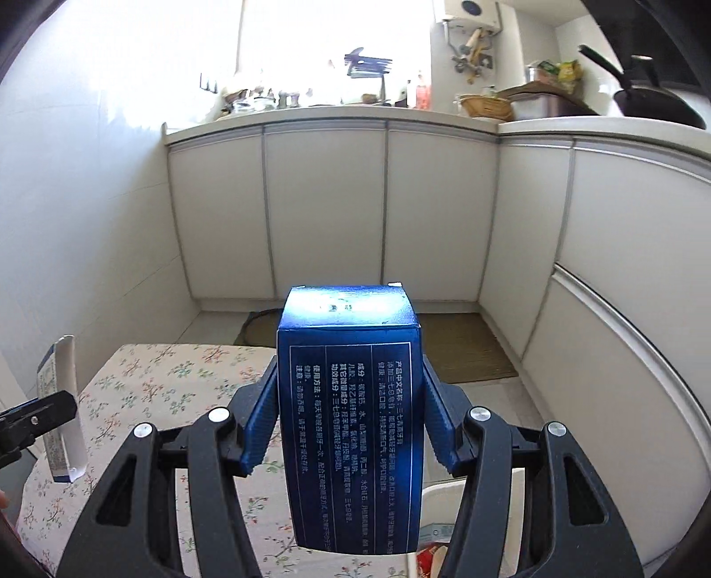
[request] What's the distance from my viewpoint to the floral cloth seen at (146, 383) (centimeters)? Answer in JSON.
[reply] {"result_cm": 38.5}
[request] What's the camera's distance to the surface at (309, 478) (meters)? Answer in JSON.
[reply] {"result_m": 0.089}
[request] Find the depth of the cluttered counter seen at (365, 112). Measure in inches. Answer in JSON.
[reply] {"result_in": 28.2}
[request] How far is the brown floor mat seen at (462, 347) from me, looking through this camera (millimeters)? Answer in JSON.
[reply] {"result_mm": 911}
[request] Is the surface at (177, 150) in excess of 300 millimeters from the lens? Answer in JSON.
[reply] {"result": true}
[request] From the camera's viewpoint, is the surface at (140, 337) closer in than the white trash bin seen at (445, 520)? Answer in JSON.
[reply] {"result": false}
